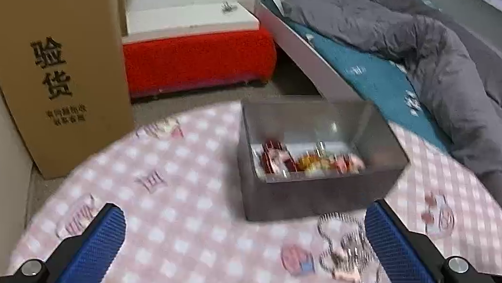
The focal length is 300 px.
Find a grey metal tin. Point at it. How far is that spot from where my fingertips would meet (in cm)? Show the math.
Where the fingertips would meet: at (245, 198), depth ≈ 13.1 cm
Grey metal tin: at (320, 194), depth ≈ 23.8 cm
Forward = object depth - fingertip depth = 23.8 - 13.1 = 10.7 cm
Right of the fingertips ≈ 6.2 cm
Down from the fingertips ≈ 2.7 cm
Total distance = sqrt(forward^2 + right^2 + down^2) = sqrt(10.7^2 + 6.2^2 + 2.7^2) = 12.7 cm
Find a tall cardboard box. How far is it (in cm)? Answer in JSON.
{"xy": [61, 63], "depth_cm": 79.3}
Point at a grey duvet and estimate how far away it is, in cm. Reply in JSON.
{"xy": [459, 83], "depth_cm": 76.1}
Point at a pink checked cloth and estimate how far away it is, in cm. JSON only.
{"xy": [195, 256], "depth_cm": 22.7}
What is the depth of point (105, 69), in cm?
88.1
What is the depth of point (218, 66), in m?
1.460
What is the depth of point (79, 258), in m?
0.072
